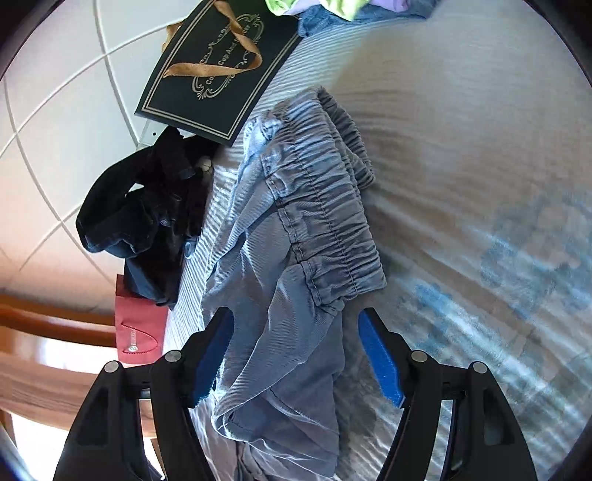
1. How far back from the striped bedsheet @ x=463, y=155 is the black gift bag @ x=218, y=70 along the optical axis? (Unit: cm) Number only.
12.2
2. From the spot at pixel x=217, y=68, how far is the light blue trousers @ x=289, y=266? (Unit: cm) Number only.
28.3
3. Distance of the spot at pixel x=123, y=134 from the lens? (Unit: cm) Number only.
48.3
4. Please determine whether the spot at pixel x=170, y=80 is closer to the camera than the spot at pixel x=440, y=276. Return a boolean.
false
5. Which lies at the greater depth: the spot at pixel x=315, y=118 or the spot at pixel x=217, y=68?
spot at pixel x=217, y=68
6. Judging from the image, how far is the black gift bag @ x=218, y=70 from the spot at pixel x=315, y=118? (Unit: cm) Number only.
22.3
